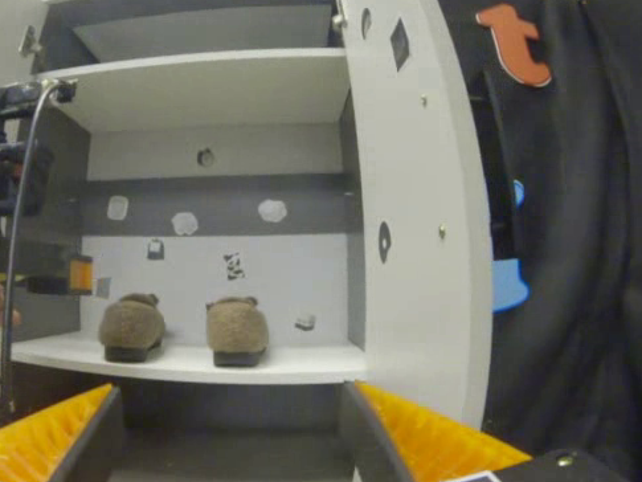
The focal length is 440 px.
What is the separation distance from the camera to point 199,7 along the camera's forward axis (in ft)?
1.908

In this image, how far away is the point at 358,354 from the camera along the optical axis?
576 mm

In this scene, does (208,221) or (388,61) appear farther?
(208,221)

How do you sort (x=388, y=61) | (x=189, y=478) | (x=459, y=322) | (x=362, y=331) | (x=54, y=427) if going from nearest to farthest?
(x=54, y=427), (x=459, y=322), (x=388, y=61), (x=189, y=478), (x=362, y=331)

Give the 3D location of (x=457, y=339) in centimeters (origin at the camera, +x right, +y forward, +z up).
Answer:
(8.0, 23.1, -6.4)

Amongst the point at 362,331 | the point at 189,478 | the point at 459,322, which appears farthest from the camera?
the point at 362,331

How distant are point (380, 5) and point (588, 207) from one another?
811 mm

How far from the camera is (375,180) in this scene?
0.425 metres

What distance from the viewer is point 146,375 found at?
1.445 ft

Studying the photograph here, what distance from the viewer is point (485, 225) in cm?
22.1

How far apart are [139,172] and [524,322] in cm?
87.9

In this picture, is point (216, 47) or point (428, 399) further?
point (216, 47)

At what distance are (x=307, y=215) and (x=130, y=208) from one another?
1.070ft

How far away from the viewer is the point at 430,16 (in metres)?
0.237

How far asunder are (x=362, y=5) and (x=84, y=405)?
46.1 cm

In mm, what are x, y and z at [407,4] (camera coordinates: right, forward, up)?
(73, 263, 191)

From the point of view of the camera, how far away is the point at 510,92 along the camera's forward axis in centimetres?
88.6

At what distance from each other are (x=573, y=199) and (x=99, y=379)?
107.9 cm

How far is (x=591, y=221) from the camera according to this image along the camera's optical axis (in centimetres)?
86.7

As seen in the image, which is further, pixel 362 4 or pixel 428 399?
pixel 362 4

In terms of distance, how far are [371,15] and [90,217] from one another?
0.630 meters

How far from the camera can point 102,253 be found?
0.703m

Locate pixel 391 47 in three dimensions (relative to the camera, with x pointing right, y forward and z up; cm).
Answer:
(6.7, 32.1, 18.1)
